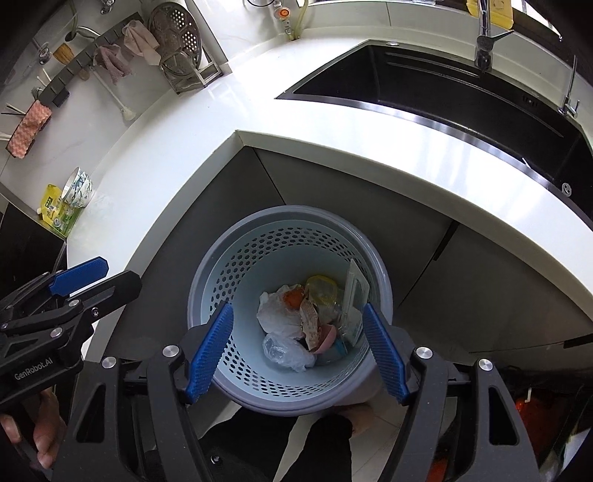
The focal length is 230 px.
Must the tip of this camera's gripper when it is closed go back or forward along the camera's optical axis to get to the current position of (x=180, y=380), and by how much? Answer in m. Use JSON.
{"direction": "back", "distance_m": 0.068}

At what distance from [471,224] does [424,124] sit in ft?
0.460

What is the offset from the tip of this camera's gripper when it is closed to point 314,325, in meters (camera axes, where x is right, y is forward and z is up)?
(0.033, 0.306, -0.107)

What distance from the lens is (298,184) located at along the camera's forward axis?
0.417 metres

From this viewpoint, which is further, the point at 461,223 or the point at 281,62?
the point at 281,62

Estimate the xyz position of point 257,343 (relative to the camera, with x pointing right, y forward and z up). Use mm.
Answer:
(-76, 408, -172)

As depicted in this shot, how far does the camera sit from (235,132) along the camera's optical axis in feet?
1.072

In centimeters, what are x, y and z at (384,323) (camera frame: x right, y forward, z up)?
(3.9, 9.2, -3.1)

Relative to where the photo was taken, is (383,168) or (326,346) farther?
(326,346)

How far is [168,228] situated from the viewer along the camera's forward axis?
315 millimetres

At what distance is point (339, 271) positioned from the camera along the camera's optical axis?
15.85 inches

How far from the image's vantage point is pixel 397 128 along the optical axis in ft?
0.756

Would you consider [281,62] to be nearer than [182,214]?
No

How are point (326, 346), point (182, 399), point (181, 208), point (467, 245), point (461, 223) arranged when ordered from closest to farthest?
point (182, 399) → point (461, 223) → point (467, 245) → point (181, 208) → point (326, 346)

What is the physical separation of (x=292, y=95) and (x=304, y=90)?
0.044 meters

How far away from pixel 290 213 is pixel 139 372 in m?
0.267

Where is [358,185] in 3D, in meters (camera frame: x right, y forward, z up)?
(0.087, 0.308, 0.095)

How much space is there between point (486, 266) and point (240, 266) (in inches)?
14.93

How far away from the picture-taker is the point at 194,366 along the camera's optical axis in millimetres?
68

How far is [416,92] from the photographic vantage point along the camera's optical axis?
17.91 inches

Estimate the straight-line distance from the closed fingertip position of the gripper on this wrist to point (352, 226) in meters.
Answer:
0.171

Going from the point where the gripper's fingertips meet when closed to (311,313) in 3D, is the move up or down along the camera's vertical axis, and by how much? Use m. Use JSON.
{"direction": "down", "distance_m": 0.084}

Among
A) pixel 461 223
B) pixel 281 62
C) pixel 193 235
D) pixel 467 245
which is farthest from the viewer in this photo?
pixel 281 62

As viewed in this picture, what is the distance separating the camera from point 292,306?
0.467m

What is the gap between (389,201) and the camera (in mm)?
293

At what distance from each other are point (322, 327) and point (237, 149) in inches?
14.49

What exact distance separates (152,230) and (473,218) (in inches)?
16.18
